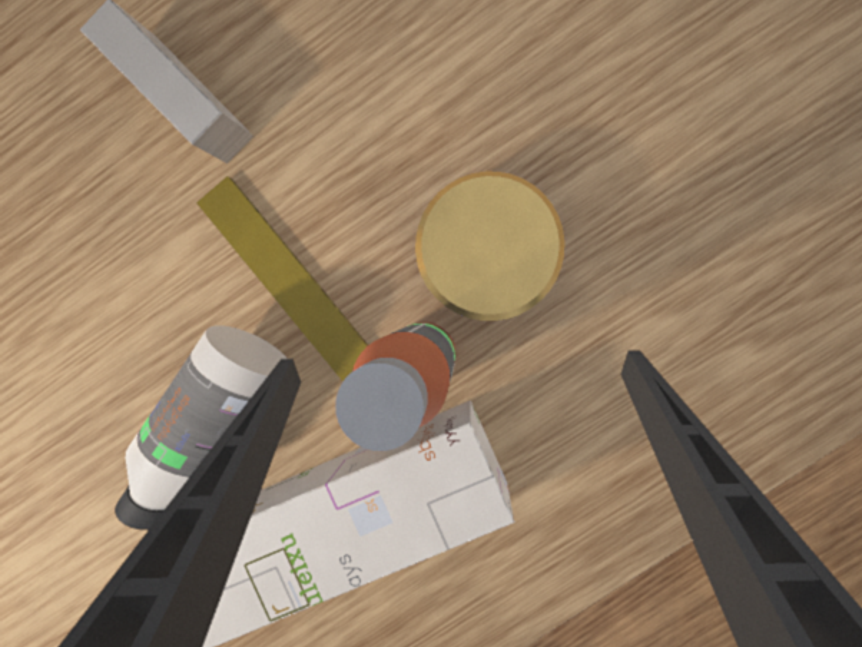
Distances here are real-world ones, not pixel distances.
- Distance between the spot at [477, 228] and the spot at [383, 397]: 0.12m
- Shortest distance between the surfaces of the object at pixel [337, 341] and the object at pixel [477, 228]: 0.06m
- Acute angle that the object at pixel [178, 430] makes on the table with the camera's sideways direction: 55°
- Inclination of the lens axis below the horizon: 83°
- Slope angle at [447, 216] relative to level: 0°
